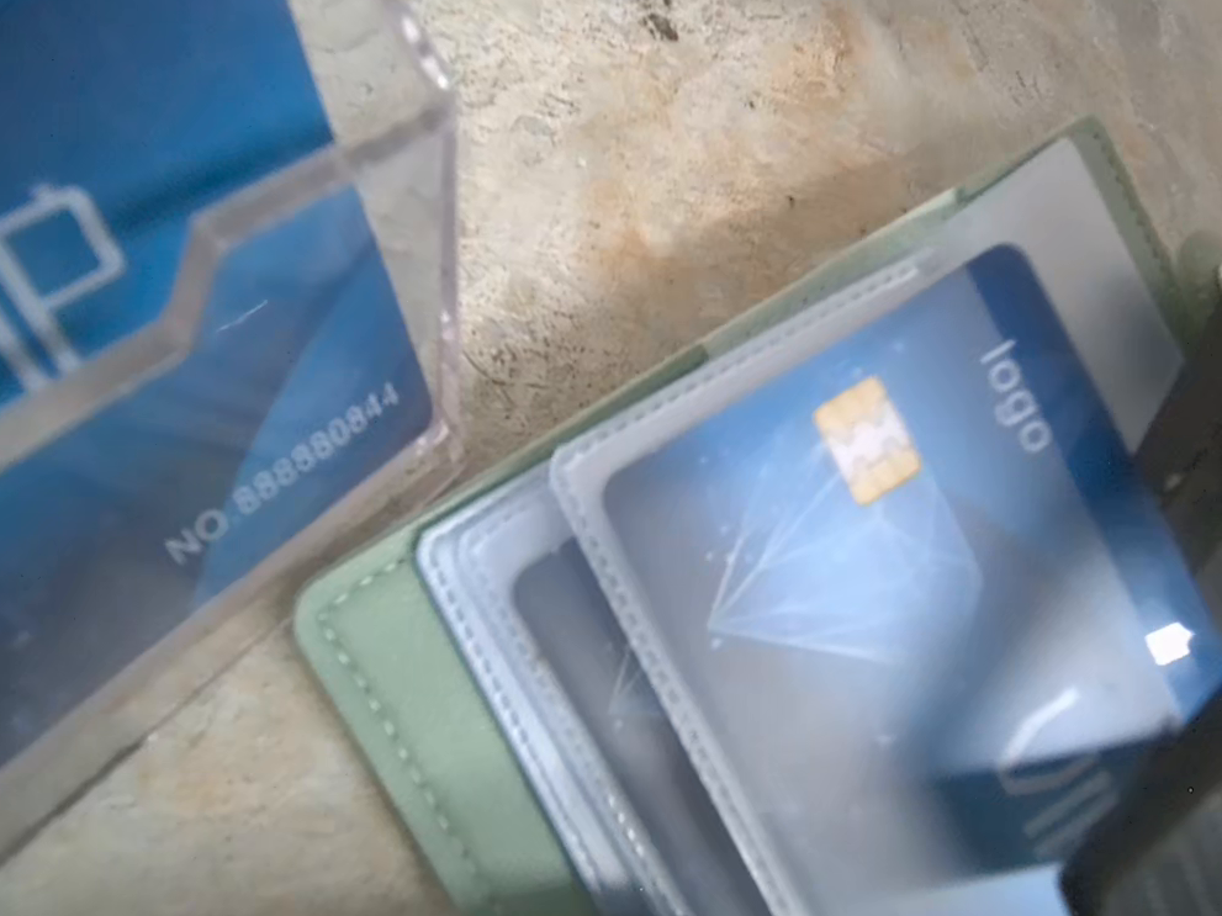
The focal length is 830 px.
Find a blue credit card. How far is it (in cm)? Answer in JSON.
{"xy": [899, 547], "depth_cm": 8.9}
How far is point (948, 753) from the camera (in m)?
0.089
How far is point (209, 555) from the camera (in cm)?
8.1
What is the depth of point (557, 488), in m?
0.086
